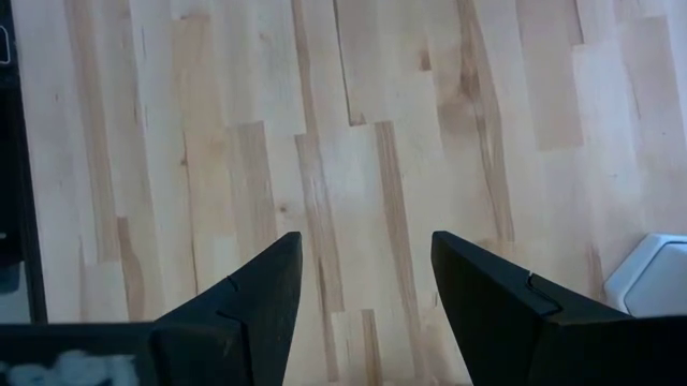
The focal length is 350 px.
Tell me how far it is between the spot at pixel 385,217 and the spot at pixel 395,199. In meters, please. Tell me briefly. -> I'd say 0.020 m.
I want to know how far the spot at pixel 45,198 is from the camera. In meters, please. Tell me briefly. -> About 0.385 m from the camera.
How far is the spot at pixel 474,24 to the spot at pixel 408,358 (meters)? Tell me briefly. -> Around 0.336 m, point to point.
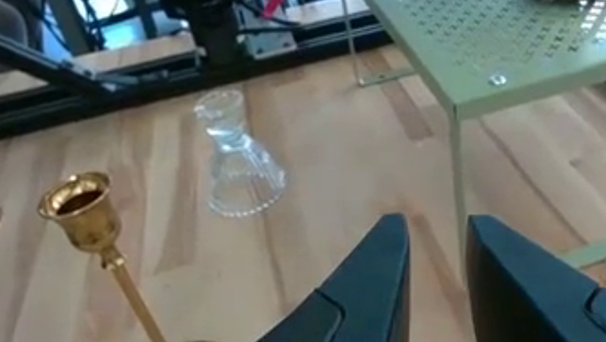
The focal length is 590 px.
Tell me how far it is between the spot at pixel 388,331 and the spot at pixel 517,8. In meters, please. Tell me briefly. -> I'd say 0.359 m.
I want to know how far the spot at pixel 517,8 is from the camera. In meters, please. Tell me briefly. -> About 0.373 m from the camera.
How far is the spot at pixel 492,184 to the spot at pixel 375,6 (meters)? Tell me briefly. -> Around 0.169 m, point to point.
